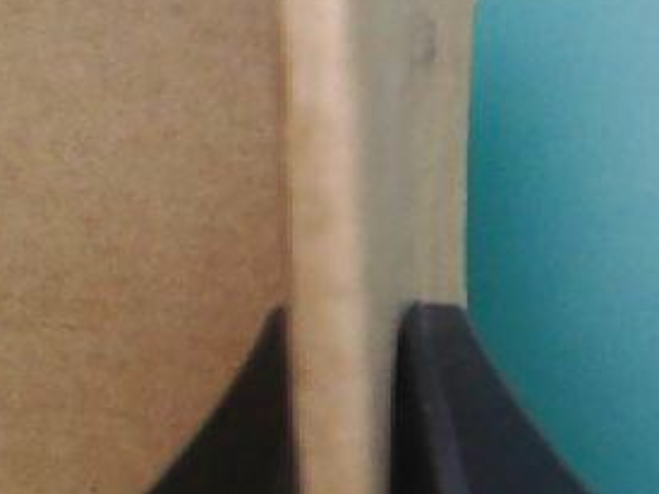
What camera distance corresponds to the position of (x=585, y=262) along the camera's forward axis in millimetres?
277

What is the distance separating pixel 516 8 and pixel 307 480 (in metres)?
0.219

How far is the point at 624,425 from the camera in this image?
0.272 m

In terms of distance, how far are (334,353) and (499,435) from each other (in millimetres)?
17

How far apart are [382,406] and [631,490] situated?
189 mm

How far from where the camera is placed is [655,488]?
26.9cm

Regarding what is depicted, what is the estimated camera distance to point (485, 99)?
0.288m

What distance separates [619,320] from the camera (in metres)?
0.274

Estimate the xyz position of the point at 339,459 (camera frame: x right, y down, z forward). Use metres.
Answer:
(0.001, 0.015, 0.090)

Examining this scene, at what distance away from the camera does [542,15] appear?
11.31 inches

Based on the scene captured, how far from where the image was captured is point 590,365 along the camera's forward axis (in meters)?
0.275

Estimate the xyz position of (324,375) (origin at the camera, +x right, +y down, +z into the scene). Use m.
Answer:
(0.000, 0.009, 0.088)

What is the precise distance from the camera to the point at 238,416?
3.85 inches

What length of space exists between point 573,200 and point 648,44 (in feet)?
0.137

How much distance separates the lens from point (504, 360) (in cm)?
28.1

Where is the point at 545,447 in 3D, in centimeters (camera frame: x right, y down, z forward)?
(1.7, 1.5, 9.4)
